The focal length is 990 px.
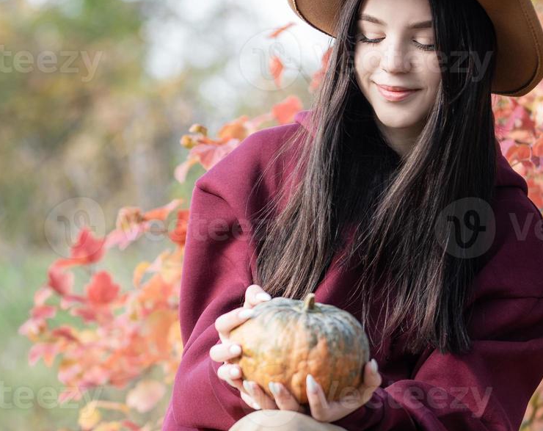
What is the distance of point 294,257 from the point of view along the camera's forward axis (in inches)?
91.1

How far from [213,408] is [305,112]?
83cm

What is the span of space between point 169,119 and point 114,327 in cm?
767

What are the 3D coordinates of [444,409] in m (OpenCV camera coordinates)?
(0.37, 0.41, 2.11)

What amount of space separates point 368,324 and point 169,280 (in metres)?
0.99

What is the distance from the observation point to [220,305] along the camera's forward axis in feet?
7.65

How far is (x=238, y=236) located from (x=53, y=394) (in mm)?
3656

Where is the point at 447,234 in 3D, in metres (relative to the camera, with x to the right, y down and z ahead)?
(0.40, 0.04, 2.27)

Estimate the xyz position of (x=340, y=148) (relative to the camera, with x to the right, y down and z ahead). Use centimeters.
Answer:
(17, -16, 239)

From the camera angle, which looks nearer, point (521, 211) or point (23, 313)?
point (521, 211)

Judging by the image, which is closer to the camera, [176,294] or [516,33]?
[516,33]

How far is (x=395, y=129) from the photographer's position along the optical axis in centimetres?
244

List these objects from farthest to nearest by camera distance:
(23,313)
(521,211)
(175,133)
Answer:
1. (175,133)
2. (23,313)
3. (521,211)

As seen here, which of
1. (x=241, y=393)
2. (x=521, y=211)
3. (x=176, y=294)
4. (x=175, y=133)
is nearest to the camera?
(x=241, y=393)

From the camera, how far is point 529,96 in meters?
2.98

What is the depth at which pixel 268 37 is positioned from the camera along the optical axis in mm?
3027

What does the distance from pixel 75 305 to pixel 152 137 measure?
7.76 meters

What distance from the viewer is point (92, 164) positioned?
11.8 metres

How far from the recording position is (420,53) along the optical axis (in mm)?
2283

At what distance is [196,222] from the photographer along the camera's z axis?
2.46m

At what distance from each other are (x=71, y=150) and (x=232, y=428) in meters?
10.8

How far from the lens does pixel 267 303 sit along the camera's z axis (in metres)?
1.92
